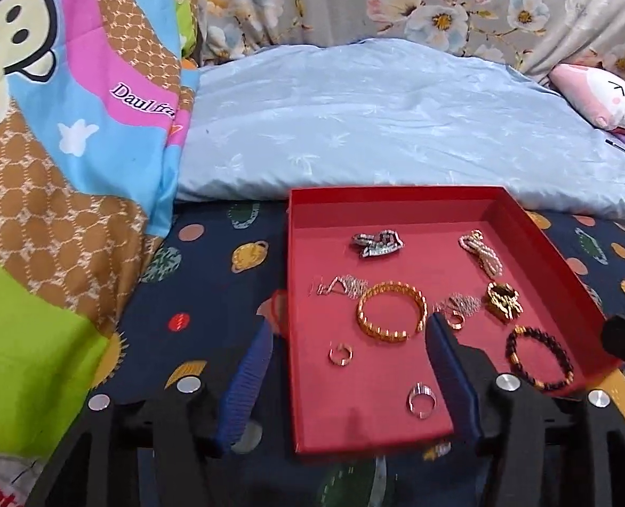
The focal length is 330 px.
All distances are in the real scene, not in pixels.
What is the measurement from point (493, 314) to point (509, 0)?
109.1 cm

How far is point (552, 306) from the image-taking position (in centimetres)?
24.0

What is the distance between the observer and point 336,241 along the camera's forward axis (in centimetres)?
32.5

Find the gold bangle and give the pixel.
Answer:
[392,310]

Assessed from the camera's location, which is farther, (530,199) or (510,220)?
(530,199)

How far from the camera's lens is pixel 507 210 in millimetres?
310

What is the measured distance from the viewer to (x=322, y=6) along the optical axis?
32.29 inches

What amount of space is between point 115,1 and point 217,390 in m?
0.662

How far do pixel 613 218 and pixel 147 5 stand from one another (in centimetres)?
91.7

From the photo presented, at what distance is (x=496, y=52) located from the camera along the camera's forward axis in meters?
0.857

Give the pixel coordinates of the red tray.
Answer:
(535, 256)

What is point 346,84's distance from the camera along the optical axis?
65.2 cm

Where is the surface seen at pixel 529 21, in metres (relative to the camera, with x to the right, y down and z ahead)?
(0.720, -0.791, 0.717)

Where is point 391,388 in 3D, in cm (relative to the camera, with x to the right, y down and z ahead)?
(5.3, 9.5, 21.1)

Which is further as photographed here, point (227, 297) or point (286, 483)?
point (227, 297)

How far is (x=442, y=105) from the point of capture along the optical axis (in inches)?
22.82

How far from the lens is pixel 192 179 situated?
357 millimetres

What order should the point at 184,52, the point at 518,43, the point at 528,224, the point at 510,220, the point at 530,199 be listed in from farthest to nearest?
the point at 518,43 → the point at 184,52 → the point at 530,199 → the point at 510,220 → the point at 528,224

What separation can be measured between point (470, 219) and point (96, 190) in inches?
16.54
